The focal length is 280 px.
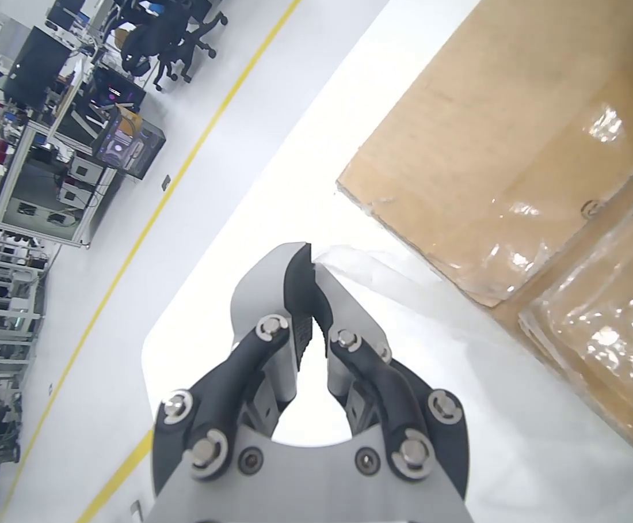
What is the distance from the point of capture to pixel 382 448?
0.06m

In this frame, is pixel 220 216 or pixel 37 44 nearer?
pixel 220 216

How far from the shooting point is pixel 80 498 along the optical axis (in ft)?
5.91

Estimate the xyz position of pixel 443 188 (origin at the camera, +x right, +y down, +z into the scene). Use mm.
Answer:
(69, -39, 148)

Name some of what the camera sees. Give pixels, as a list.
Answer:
- clear tape strip (368, 265)

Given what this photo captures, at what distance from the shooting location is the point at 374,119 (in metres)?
0.38

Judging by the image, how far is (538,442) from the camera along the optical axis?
207 mm

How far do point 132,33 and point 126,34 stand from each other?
0.48 meters

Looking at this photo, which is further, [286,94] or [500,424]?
[286,94]

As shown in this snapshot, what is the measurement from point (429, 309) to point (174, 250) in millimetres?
1917

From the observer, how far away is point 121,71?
10.213 feet

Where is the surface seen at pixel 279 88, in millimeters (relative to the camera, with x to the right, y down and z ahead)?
(-225, -1048, 1658)

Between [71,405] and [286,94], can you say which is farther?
[71,405]

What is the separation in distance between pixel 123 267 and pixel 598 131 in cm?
280.6

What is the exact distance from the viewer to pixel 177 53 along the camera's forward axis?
2.37m

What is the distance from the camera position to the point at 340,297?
0.11 metres

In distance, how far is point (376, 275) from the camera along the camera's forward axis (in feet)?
1.06

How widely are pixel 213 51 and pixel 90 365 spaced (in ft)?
9.46
